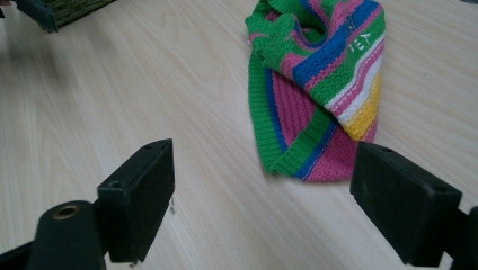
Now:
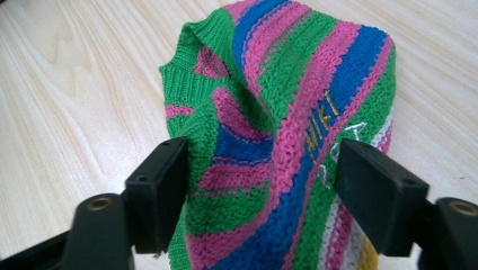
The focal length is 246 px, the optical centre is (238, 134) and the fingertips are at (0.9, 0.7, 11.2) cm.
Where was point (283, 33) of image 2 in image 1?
out of view
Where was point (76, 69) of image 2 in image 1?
[178, 29]
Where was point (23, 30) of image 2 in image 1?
[139, 11]
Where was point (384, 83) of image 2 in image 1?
[379, 20]
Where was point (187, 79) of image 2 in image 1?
[262, 22]
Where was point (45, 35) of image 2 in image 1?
[155, 13]
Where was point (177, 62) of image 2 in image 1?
[254, 17]
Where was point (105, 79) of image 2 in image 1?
[200, 34]
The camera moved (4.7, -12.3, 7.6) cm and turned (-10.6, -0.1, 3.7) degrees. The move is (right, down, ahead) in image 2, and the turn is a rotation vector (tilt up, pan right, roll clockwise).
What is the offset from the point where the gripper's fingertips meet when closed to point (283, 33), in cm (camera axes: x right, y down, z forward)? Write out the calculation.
Same point in image 1: out of view, so can't triangulate
Depth by eye ≈ 10.4 cm
Right of the camera = (x - centre x) · depth / focal length = (283 - 238) · 10.4 / 246 = 1.9 cm
Down from the camera = (y - centre y) · depth / focal length = (33 - 134) · 10.4 / 246 = -4.3 cm
Offset = (right, down, depth) - fingertips = (1.9, -4.3, 10.4) - (0.9, 0.7, 11.2) = (1.0, -5.0, -0.8) cm
Would the fingertips close on that exact spot? no
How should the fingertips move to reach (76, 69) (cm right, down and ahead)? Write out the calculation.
Same point in image 1: (178, 29)
Lens distortion: small
Corrected for the turn = (178, 29) rotated by (10.6, 0.1, -3.7) degrees = (163, -25)
Shift in y = -25 - 69 = -94 px
Pixels from centre = -25 - 134 = -159 px
Depth = (focal length · move down - pixels from centre · move ahead) / shift = (246 · (-12.3) - (-159) · 7.6) / (-94) = (-3025.8 - (-1208.4)) / (-94) = -1817.4 / (-94) = 19.3 cm
Right of the camera ≈ -12.9 cm
Down from the camera ≈ -5.3 cm
Offset = (right, down, depth) - fingertips = (-12.9, -5.3, 19.3) - (0.9, 0.7, 11.2) = (-13.8, -6.0, 8.1) cm
Would the fingertips close on that exact spot? no
